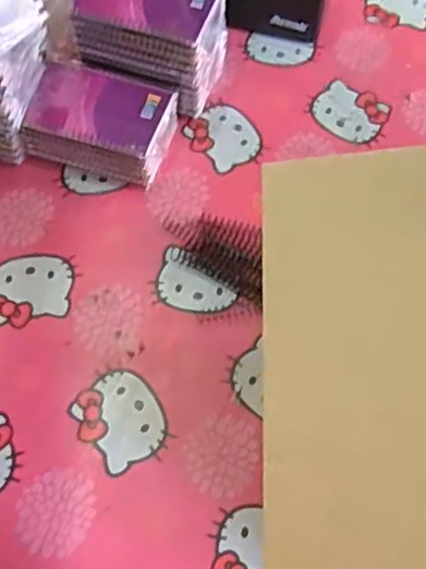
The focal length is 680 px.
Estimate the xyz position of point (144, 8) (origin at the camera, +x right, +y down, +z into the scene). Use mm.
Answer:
(-65, -261, 643)

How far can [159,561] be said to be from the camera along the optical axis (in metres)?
0.532

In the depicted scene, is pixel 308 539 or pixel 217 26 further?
pixel 217 26

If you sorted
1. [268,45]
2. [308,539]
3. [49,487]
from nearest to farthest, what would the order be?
[308,539] → [49,487] → [268,45]

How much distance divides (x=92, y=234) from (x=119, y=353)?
0.128 m

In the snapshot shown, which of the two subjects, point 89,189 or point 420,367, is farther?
point 89,189

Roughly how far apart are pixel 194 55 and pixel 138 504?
1.348ft

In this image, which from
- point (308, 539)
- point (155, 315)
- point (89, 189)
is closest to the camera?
point (308, 539)

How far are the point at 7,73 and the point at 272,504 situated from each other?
45.1cm

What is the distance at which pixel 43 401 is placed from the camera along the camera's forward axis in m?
0.587

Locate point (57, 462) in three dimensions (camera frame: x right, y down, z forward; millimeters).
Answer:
(-129, 148, 563)

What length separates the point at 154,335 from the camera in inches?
24.27

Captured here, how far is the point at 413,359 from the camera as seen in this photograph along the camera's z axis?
0.289m

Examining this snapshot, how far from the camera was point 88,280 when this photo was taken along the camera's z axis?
643 mm

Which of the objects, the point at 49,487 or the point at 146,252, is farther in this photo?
the point at 146,252

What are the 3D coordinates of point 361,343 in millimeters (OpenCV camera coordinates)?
(65, 26, 298)

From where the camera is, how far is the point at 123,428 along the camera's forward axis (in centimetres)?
57.7

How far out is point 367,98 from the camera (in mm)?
742

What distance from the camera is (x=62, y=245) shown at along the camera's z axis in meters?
0.660

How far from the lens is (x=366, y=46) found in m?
0.777

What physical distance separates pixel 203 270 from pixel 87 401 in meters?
0.162

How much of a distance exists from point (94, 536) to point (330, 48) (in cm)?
57.3
